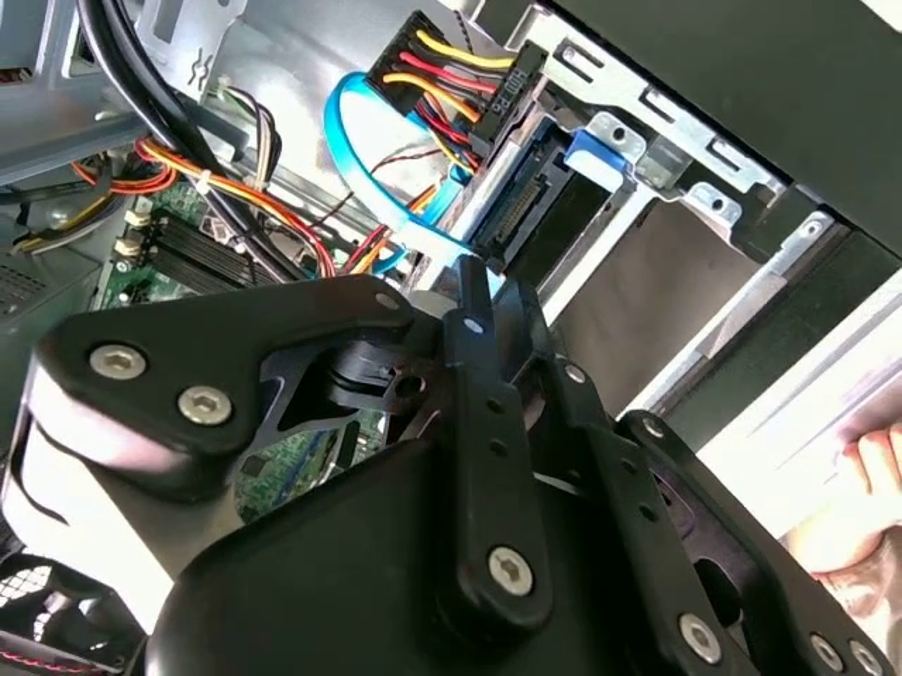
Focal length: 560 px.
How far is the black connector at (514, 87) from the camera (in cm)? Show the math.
Physical size ≈ 2.6 cm
Edges: (476, 152), (539, 48)
Apparent size = sqrt((539 - 476)^2 + (152 - 48)^2) = 122 px
Distance from the camera = focal length * physical size / apparent size = 560 * 2.6 / 122 = 11.9 cm
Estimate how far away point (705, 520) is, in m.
0.099
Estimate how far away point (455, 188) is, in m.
0.233
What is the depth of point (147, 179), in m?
0.283
